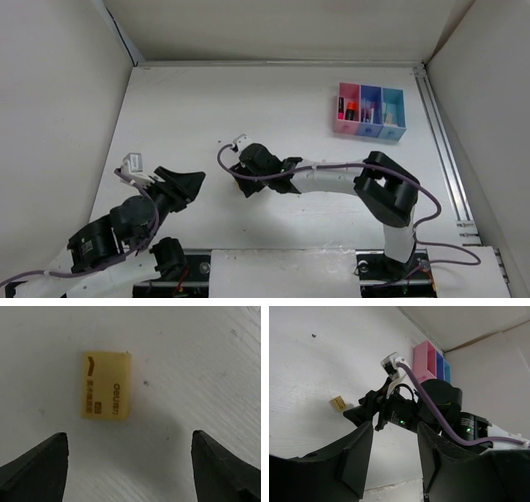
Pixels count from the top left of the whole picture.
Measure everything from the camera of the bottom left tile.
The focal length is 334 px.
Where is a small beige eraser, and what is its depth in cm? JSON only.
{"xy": [106, 384], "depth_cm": 15.5}
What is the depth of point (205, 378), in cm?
16.2
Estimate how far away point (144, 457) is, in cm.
17.0
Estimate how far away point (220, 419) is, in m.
0.164
